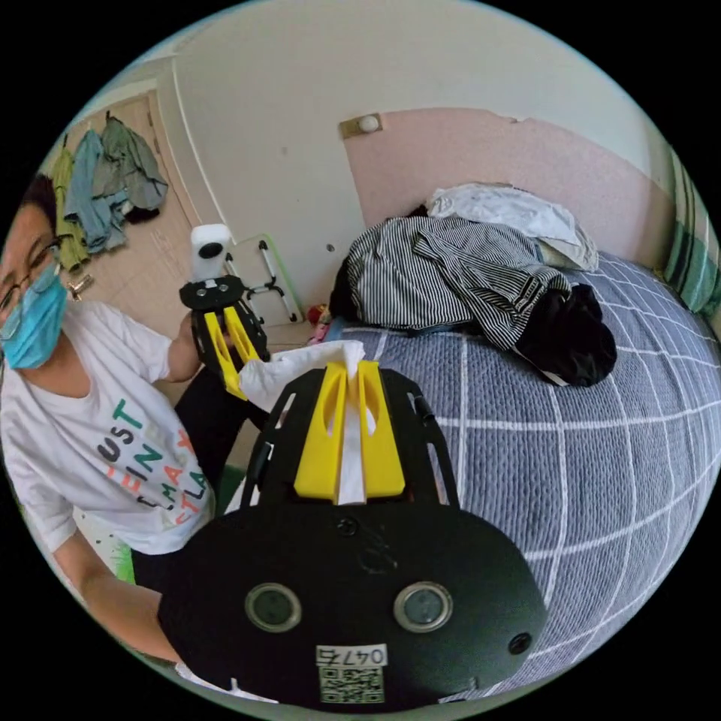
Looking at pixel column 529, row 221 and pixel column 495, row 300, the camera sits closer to pixel column 495, row 300.
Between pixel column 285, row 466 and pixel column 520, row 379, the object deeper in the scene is pixel column 520, row 379.
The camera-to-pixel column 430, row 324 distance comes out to 35.1cm.
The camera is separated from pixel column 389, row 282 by 37.1cm.
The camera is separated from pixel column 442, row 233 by 36.9cm.
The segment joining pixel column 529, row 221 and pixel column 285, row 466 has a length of 72.2cm.
